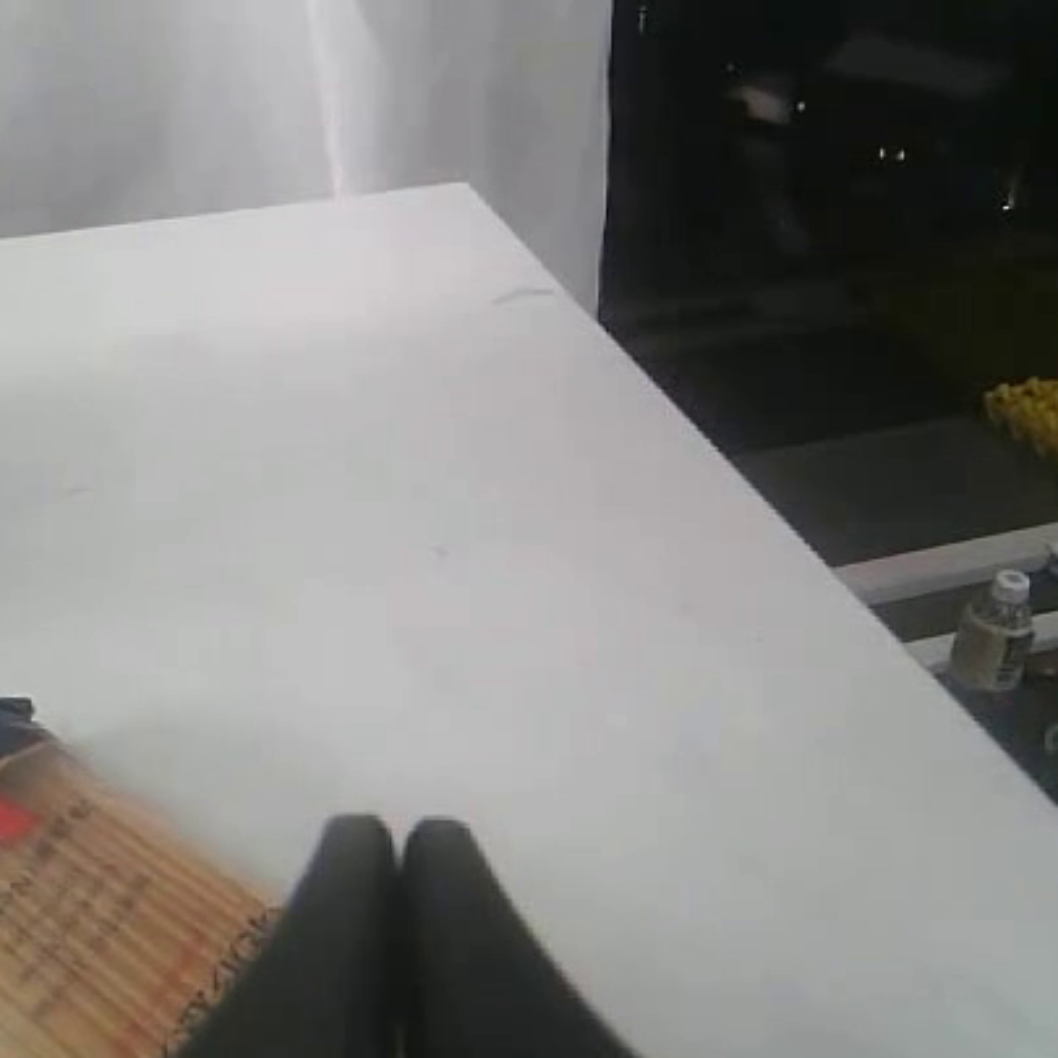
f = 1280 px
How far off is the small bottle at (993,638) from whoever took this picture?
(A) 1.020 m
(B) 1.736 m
A
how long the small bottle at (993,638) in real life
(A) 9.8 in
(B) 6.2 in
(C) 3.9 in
C
